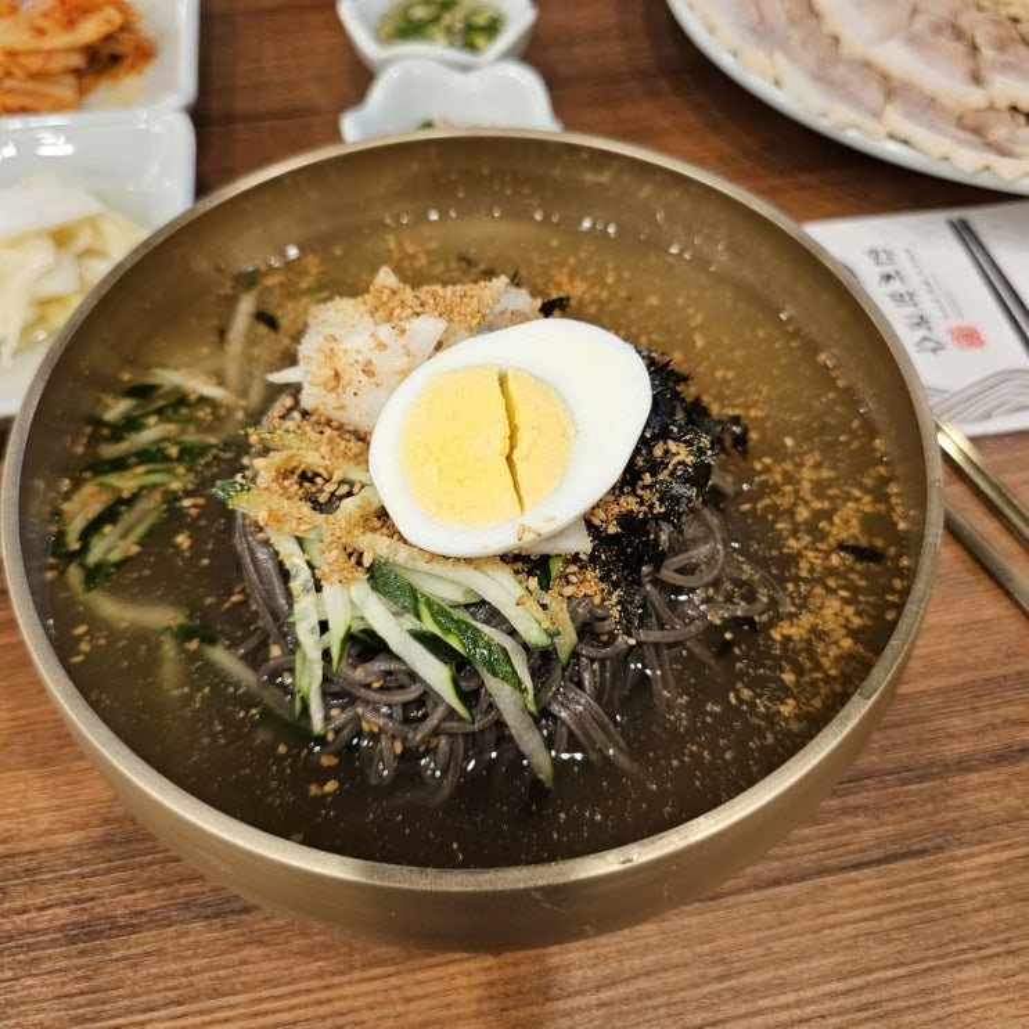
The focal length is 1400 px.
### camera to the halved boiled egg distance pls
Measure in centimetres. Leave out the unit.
27.1

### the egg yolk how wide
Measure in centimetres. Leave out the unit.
3.1

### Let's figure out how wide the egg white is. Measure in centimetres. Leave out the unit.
4.5

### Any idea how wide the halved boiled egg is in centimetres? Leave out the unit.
4.5

